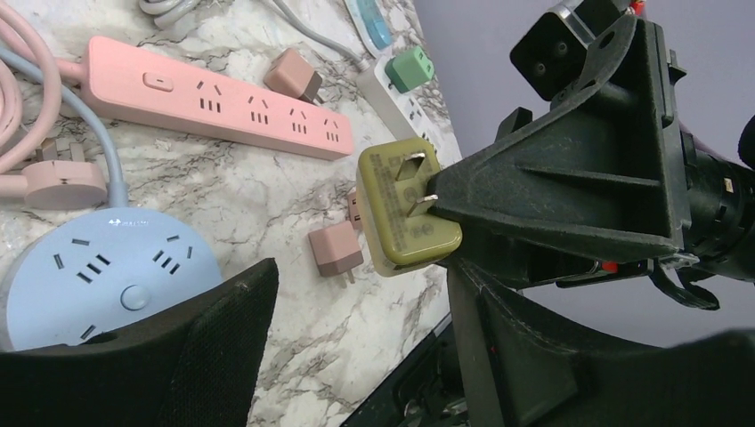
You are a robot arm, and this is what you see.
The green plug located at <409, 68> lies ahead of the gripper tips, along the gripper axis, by 353 mm.
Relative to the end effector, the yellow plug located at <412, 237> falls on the right.
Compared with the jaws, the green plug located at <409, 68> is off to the right.
